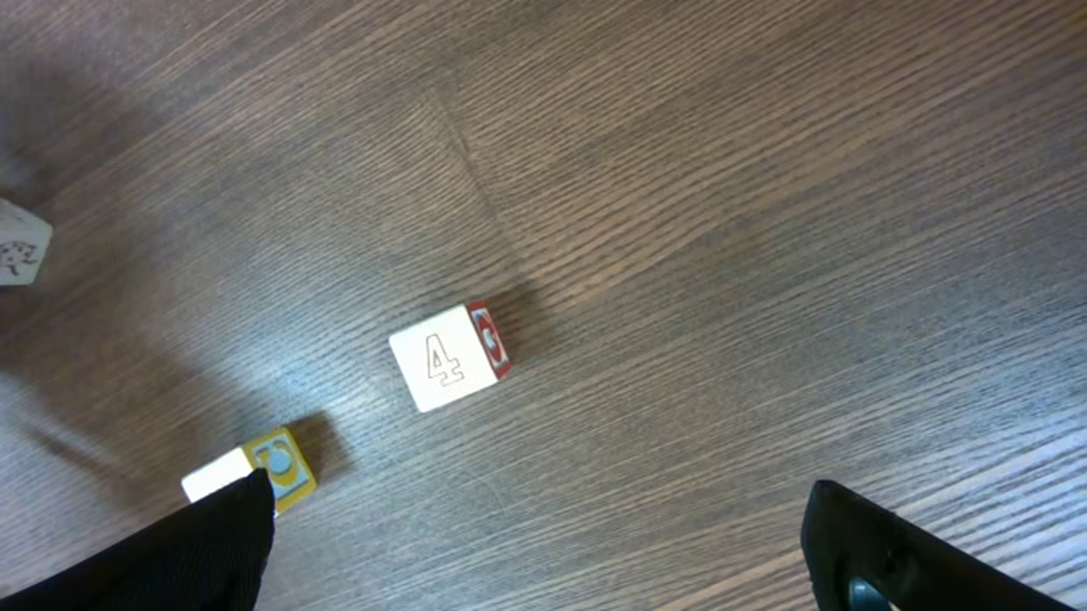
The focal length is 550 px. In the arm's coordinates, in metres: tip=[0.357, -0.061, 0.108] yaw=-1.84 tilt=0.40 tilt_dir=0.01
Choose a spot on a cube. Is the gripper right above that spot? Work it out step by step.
Cube: at (450, 355)
Where the gripper would land: (574, 381)
Error right in the image: about -0.041 m
Error up in the image: about 0.013 m
Image right, in the arm's axes = (cos(yaw), sin(yaw)) = (cos(-1.84), sin(-1.84)) = (-0.266, -0.964)
Image up, in the arm's axes = (-sin(yaw), cos(yaw)) = (0.964, -0.266)
Move = error right * image right + error up * image up = -0.041 * (-0.266, -0.964) + 0.013 * (0.964, -0.266) = (0.023, 0.036) m
Goal = tip + move = (0.357, -0.061) + (0.023, 0.036) = (0.380, -0.025) m
Distance to move = sqrt(0.023^2 + 0.036^2) = 0.043 m
Lined up (within 0.02 m)? 0.043 >= 0.02, so no
